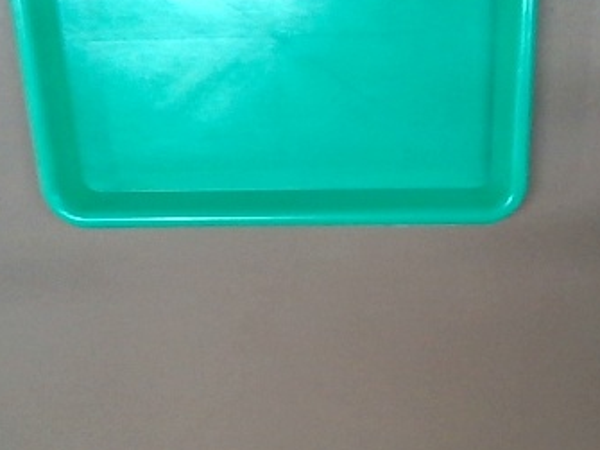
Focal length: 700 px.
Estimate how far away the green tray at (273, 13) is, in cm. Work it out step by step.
True size ≈ 33.5 cm
Opposite edges: (14, 22), (532, 18)
Size in pixels = √((532 − 14)² + (22 − 18)²) = 518 px
Depth = focal length × true size / size in pixels = 700 × 33.5 / 518 = 45.3 cm
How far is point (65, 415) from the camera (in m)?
0.566
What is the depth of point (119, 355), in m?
0.547
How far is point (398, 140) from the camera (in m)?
0.490
